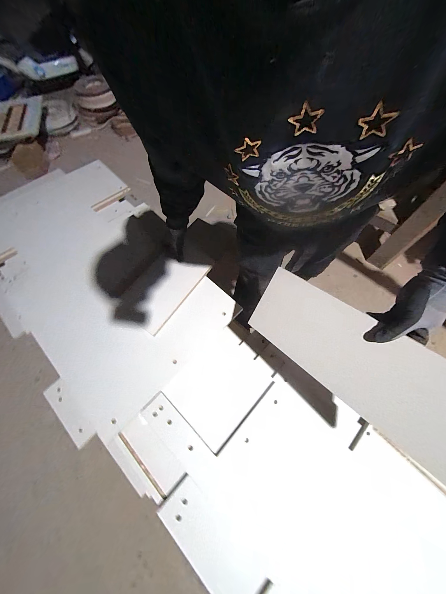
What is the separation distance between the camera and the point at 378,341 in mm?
379

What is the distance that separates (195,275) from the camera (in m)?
0.77

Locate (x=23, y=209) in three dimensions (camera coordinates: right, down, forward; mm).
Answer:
(-959, -422, 1009)

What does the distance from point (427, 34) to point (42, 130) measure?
2.88 m

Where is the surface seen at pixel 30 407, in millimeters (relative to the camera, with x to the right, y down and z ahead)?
(-972, 557, 1055)

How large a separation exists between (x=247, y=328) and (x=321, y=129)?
62.4 cm

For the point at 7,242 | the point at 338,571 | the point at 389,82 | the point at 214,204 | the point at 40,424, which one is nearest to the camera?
the point at 389,82

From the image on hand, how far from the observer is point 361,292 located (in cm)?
137.1

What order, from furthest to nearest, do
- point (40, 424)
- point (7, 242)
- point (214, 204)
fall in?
point (214, 204) > point (40, 424) > point (7, 242)

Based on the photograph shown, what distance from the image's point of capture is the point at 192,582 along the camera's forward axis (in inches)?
31.93

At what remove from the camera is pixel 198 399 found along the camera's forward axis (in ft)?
2.06

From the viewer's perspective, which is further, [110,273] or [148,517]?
[148,517]

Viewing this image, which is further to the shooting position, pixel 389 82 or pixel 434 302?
pixel 434 302

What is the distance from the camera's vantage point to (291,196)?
0.29 metres

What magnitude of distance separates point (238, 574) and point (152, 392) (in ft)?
1.47

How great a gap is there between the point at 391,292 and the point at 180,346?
54.57 inches

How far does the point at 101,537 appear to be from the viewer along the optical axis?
0.84 meters

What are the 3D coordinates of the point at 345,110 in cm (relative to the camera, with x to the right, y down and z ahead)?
(10.4, -15.8, 17.8)

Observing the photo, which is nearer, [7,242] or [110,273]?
[110,273]

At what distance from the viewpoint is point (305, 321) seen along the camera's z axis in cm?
49.4

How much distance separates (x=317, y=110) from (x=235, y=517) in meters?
0.80

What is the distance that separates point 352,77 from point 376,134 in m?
0.05

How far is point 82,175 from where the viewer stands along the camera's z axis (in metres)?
1.10
